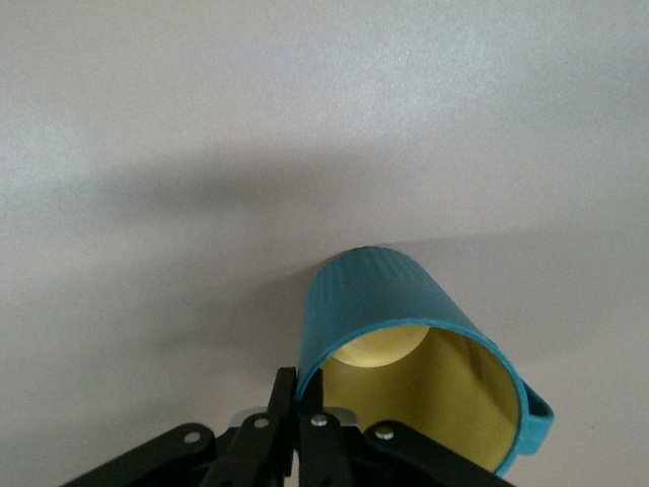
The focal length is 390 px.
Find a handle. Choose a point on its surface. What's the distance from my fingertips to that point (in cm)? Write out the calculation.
Where the fingertips would meet: pixel (300, 388), depth ~ 16.4 cm
Handle: pixel (542, 416), depth ~ 13.9 cm
Forward = object depth - fingertip depth = 13.9 - 16.4 = -2.5 cm
Right of the fingertips ~ 8.8 cm
Down from the fingertips ~ 0.1 cm
Distance = sqrt(forward**2 + right**2 + down**2) = sqrt((-2.5)**2 + 8.8**2 + 0.1**2) = 9.1 cm
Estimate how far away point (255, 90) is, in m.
0.188
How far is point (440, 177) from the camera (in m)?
0.198
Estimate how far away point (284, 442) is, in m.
0.123
